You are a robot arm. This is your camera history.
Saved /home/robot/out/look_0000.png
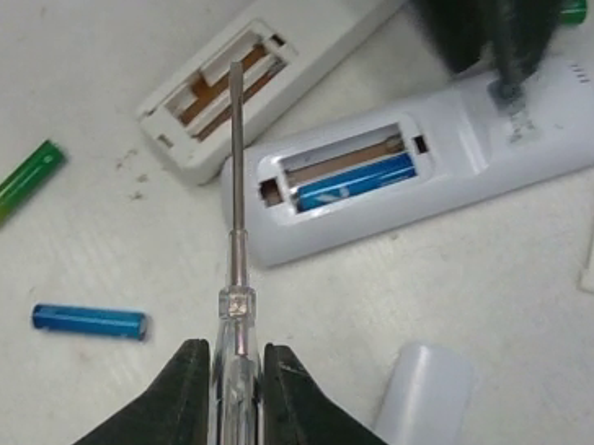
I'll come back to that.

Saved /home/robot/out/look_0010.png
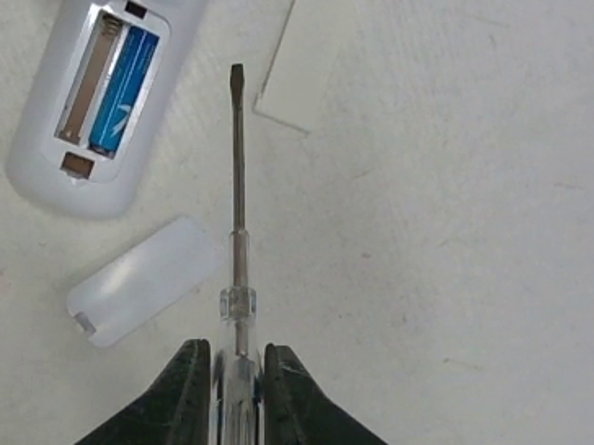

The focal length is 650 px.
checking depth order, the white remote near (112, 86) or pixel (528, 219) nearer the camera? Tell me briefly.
Going with the white remote near (112, 86).
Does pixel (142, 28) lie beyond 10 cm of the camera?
yes
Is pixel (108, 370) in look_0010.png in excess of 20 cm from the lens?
yes
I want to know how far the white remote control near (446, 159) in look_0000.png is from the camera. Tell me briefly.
Roughly 23.5 cm from the viewpoint.
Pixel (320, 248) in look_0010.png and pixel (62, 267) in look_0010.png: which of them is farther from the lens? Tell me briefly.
Looks like pixel (320, 248) in look_0010.png.
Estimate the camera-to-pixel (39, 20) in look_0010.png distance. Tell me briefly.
That's 22.7 cm.
